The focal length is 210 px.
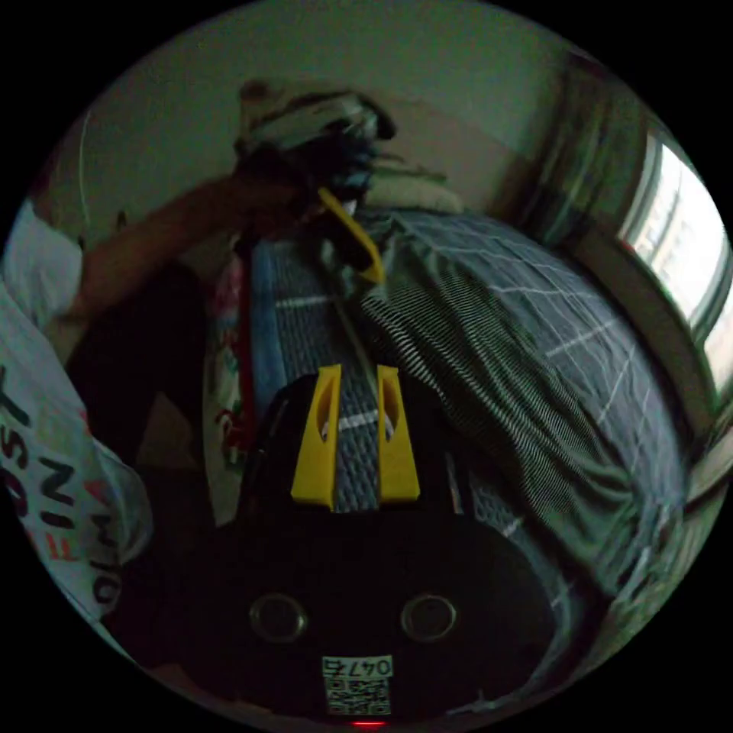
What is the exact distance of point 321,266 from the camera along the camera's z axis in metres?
0.447

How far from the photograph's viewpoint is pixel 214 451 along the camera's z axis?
0.730ft

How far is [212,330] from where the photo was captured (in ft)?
1.033

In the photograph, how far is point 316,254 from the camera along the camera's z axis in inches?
18.49

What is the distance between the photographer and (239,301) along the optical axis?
0.361 m

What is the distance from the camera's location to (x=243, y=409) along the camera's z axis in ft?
0.839
